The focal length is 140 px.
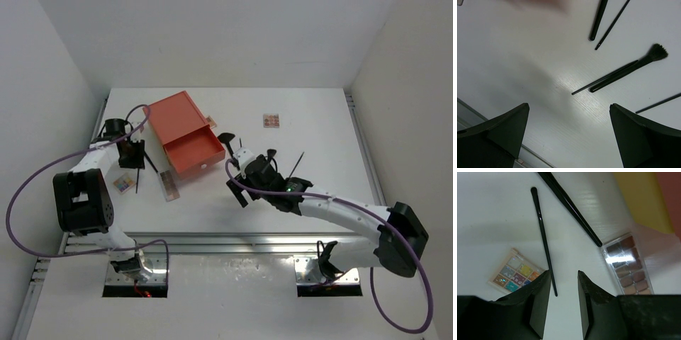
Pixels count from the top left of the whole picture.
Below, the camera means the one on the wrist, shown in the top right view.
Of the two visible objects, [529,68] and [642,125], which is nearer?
[642,125]

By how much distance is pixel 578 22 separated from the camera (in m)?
0.277

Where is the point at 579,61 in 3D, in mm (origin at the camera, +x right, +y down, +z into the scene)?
(16, -49, 278)

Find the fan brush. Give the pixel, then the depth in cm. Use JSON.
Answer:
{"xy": [625, 72], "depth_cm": 28.7}

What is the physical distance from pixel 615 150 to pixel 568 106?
0.462 ft

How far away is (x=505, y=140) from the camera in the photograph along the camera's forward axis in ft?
0.313

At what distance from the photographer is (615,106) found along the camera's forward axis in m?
0.133

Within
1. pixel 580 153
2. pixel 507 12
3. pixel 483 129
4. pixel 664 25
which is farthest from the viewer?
pixel 664 25

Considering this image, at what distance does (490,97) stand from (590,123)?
198 mm

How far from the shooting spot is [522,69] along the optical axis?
0.261 m

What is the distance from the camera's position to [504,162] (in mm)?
93

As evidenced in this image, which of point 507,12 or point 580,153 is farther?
point 580,153

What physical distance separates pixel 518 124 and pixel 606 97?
0.683 feet

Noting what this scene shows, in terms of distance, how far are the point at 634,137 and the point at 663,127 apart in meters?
0.020

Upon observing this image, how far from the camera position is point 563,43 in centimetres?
27.3

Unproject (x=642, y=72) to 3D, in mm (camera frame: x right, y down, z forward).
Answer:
(157, -28, 301)

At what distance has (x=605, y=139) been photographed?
289mm

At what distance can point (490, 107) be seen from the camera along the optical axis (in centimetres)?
25.3

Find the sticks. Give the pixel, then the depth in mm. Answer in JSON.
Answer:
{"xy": [597, 17], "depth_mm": 276}
